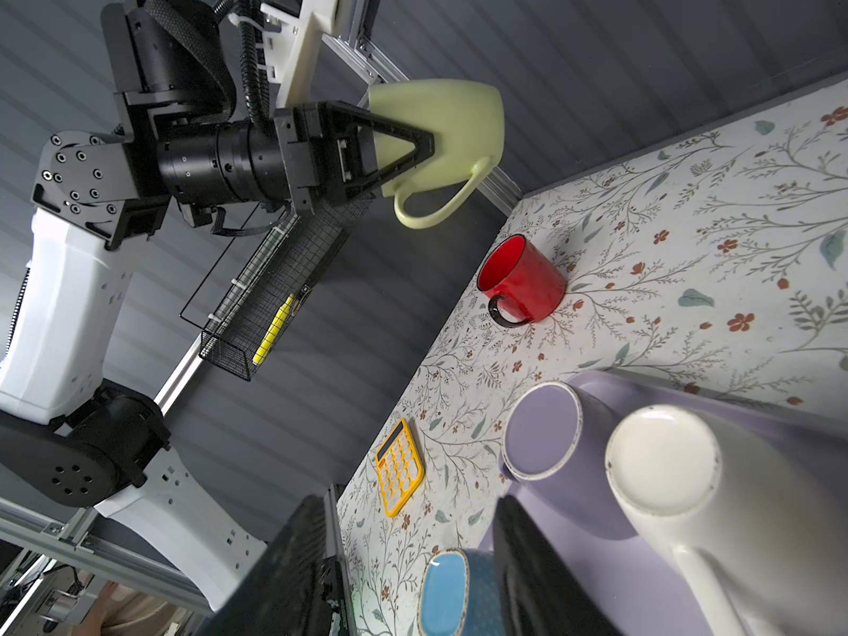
Question: To slide the blue mug near (461,606) toward the white mug near (769,550), which way do I push it, right or left, from the camera's view?
Answer: Right.

Question: With image x growing to the right, if the target is the blue mug near (461,606) and the gripper is at the white mug near (769,550), is the error (target x minus gripper x) positive or negative?
Answer: Negative.

Question: Relative to the blue mug near (461,606), does the white mug near (769,550) belong to the background or the foreground of the shot?
Answer: The foreground.

Question: Suppose scene points in front of the lens get negative z values. Which object's z is the minimum of the two, the white mug near (769,550) or the blue mug near (461,606)?
Answer: The blue mug.

